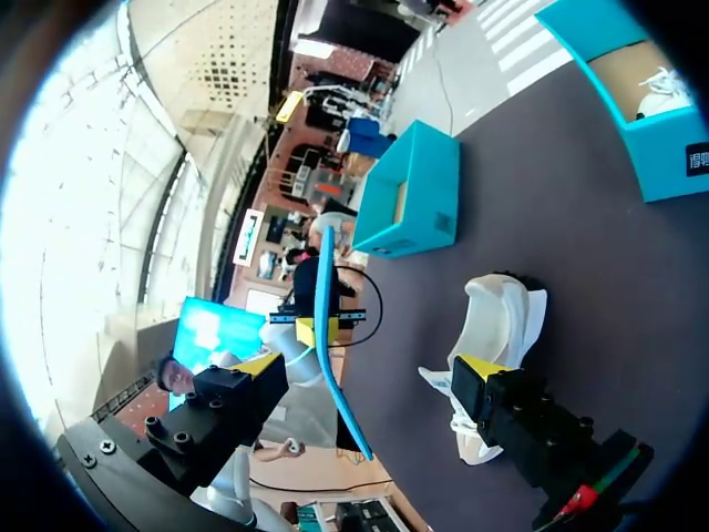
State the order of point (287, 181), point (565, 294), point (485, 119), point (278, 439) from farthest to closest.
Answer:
point (287, 181) → point (278, 439) → point (485, 119) → point (565, 294)

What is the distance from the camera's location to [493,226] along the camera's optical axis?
1.289ft

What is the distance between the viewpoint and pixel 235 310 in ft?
4.61

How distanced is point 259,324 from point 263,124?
6.82 meters

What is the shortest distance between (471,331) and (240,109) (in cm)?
750.2

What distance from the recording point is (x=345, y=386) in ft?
3.21

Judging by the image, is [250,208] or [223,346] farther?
[250,208]

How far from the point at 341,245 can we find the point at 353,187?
128.29 inches

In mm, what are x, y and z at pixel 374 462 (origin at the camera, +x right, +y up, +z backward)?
(52, -2010, -1871)

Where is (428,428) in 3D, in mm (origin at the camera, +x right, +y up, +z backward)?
(127, -340, -417)

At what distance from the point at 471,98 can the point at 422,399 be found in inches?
97.58

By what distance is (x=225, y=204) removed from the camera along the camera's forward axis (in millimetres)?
5763

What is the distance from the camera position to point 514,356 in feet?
0.75

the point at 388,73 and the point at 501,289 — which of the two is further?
the point at 388,73

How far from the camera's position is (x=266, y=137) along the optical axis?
229.59 inches

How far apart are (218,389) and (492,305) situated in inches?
11.51

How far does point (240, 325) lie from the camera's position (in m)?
1.39

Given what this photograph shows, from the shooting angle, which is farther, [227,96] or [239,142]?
[239,142]

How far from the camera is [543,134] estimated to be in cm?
27.7

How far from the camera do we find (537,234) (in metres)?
0.29

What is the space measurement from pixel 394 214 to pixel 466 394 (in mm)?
805

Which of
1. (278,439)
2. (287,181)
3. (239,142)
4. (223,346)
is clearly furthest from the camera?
(287,181)

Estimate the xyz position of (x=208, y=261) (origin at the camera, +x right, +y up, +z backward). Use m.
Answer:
(-4.659, 0.342, -5.587)
